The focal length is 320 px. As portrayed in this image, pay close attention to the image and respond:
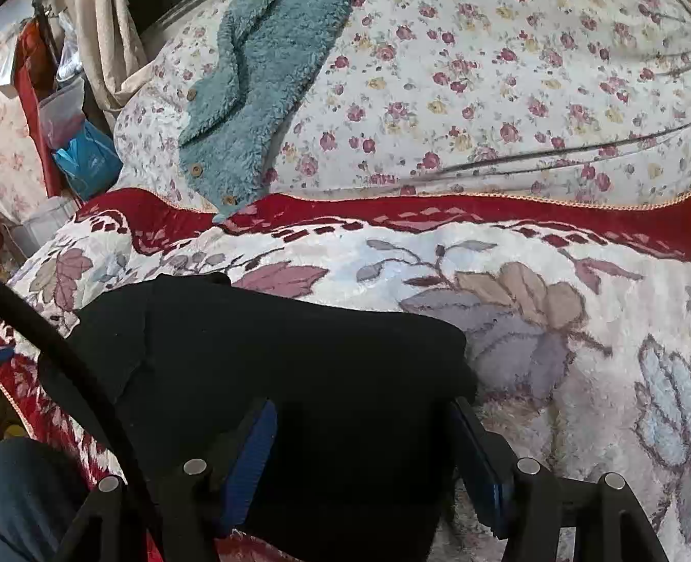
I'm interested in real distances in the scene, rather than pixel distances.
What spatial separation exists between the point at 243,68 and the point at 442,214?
449mm

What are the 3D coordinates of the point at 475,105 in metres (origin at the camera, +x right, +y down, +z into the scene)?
(0.172, -0.245, 0.358)

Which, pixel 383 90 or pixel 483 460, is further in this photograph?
pixel 383 90

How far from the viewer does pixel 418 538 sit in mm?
89

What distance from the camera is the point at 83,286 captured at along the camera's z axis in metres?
0.42

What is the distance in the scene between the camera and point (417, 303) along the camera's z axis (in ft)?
0.69

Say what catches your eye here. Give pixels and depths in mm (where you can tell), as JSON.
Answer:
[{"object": "black cable", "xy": [44, 348]}, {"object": "curtain", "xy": [102, 30]}, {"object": "black pants", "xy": [291, 369], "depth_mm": 133}, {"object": "teal fleece garment", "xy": [260, 86], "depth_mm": 461}, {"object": "flowered bedspread", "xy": [506, 76], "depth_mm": 338}]

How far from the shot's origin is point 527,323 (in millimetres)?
168

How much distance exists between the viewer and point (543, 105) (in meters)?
0.32

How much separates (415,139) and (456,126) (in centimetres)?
6.1

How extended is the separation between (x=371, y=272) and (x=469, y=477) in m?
0.19

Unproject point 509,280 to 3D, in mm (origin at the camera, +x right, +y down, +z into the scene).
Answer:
(117, -3, 205)

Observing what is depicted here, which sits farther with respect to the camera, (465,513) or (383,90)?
(383,90)

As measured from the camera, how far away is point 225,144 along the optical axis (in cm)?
49.7

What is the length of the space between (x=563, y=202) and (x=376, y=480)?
405 mm

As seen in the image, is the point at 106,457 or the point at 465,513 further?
the point at 106,457

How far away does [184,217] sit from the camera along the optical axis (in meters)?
0.57

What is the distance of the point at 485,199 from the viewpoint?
0.36 meters
